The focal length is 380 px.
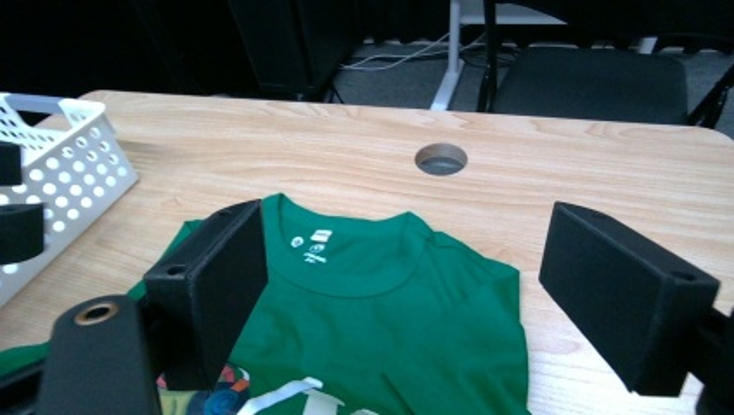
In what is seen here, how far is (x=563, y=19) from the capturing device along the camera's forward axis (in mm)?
651

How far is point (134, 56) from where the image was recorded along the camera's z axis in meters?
1.270

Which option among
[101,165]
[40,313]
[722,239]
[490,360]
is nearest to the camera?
[490,360]

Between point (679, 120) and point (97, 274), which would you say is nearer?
point (97, 274)

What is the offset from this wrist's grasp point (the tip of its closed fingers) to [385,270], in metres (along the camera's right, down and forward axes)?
(0.005, 0.040, 0.162)

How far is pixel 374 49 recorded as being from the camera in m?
2.205

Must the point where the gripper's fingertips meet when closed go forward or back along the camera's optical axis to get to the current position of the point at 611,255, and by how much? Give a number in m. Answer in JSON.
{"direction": "back", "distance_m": 0.036}

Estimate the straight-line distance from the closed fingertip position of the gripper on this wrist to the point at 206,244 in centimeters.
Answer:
5.5

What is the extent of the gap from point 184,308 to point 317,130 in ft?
1.227

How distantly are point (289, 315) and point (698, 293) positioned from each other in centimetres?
23.2

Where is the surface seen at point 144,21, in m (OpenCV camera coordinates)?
(-0.726, -0.608, 1.222)

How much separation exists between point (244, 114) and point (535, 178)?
13.46 inches

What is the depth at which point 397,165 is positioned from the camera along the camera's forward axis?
364mm

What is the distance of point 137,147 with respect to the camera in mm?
441

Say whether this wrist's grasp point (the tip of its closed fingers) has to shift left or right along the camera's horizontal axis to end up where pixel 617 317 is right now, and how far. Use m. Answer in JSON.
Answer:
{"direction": "right", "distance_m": 0.042}

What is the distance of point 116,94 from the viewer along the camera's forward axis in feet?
1.813

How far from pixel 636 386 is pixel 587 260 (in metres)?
0.026

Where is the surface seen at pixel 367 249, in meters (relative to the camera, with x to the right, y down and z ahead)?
(0.001, 0.033, 0.291)

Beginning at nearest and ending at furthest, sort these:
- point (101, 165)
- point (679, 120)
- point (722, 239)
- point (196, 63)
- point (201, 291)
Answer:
point (201, 291) → point (722, 239) → point (101, 165) → point (679, 120) → point (196, 63)

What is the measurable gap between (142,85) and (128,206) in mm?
1194

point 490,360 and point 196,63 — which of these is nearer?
point 490,360

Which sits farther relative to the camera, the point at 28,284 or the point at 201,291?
the point at 28,284

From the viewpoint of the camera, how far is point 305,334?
0.248 meters

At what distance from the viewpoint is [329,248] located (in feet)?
0.970

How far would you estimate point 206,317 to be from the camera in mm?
69

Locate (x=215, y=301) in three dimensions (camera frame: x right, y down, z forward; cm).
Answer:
(-2.9, 1.8, 7.3)

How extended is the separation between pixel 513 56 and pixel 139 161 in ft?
6.378
